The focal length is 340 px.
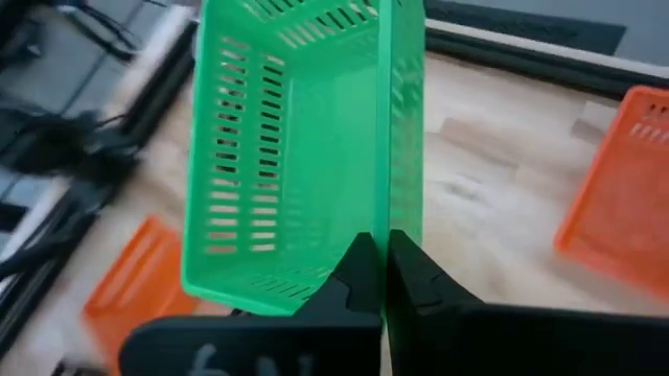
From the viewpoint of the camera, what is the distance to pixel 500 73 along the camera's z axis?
40.2 centimetres

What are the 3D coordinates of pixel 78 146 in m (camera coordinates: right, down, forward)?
(-0.371, -0.063, 0.489)

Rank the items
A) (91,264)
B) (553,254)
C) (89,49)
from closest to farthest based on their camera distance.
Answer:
(553,254)
(91,264)
(89,49)

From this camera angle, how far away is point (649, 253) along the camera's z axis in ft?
0.956

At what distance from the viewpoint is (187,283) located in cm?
16.5

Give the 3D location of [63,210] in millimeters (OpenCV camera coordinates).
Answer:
(-485, 38, 601)

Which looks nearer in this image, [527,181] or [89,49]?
[527,181]

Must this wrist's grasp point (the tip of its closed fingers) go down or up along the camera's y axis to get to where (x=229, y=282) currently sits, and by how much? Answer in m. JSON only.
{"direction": "down", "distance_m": 0.028}

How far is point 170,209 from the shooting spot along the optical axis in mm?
523

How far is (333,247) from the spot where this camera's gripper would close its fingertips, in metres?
0.081

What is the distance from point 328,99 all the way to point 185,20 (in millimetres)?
644

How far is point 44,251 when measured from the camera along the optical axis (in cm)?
51.2

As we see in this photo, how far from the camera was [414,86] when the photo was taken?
0.139 meters

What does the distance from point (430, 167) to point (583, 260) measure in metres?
0.172

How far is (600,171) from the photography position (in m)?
0.322

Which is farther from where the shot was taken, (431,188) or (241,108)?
(431,188)

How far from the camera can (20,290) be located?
0.566m

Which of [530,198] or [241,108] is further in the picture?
[530,198]

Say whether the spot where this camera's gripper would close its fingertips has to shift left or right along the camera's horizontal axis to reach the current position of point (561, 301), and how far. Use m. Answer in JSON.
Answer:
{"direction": "right", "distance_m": 0.198}

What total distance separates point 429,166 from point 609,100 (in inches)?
7.60

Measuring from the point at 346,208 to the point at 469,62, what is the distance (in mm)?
333

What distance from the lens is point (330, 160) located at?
0.640ft

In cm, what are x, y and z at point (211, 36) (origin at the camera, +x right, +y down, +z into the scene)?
(-6.6, -8.4, 18.3)

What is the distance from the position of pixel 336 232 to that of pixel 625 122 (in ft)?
1.034

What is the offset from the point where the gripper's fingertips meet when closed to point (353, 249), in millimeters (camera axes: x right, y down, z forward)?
(-5, -2, -18)

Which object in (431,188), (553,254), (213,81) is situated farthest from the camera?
(431,188)
